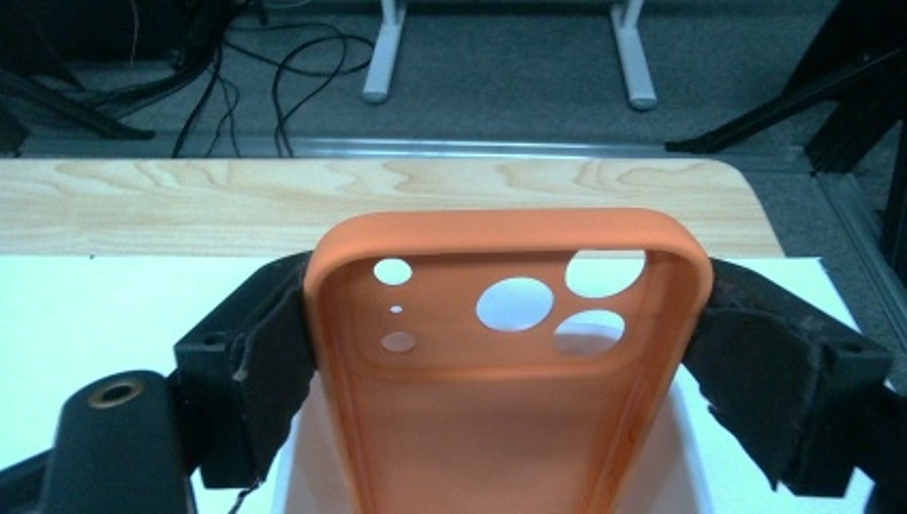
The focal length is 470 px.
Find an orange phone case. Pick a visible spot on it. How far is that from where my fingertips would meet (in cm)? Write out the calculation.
Where the fingertips would meet: pixel (489, 282), depth ≈ 11.2 cm
Orange phone case: pixel (495, 397), depth ≈ 10.1 cm
Ahead = object depth - fingertip depth = 10.1 - 11.2 = -1.1 cm
Right of the fingertips ≈ 0.0 cm
Down from the fingertips ≈ 2.4 cm
Distance = √(ahead² + right² + down²) = √((-1.1)² + 0.0² + 2.4²) = 2.6 cm
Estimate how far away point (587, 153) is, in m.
1.22
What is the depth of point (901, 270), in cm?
97.5
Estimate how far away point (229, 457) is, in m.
0.07
